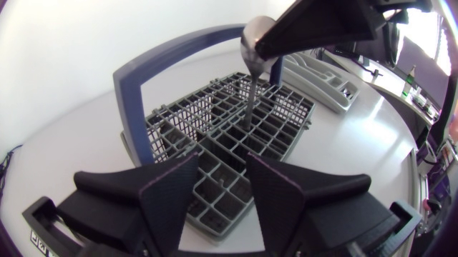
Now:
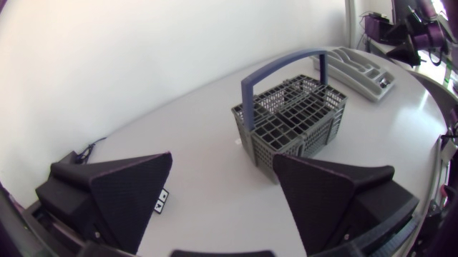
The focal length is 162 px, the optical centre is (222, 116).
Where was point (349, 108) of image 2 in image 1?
[312, 121]
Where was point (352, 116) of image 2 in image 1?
[317, 130]
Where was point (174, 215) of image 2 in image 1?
out of view
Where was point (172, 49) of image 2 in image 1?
[93, 34]
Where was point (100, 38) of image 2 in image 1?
out of view
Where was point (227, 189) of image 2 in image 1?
hidden
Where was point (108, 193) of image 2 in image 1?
on the gripper
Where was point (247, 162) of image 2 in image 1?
hidden
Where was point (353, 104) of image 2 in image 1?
[317, 116]
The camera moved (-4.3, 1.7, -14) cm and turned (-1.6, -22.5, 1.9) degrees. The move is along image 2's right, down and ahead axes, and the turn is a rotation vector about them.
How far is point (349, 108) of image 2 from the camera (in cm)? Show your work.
In image 1: (312, 121)
Lens distortion: too large to triangulate
Depth by eye ≈ 38.7 cm
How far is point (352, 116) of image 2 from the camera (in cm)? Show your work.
In image 1: (317, 130)
Lens distortion: too large to triangulate
Depth by eye ≈ 36.3 cm
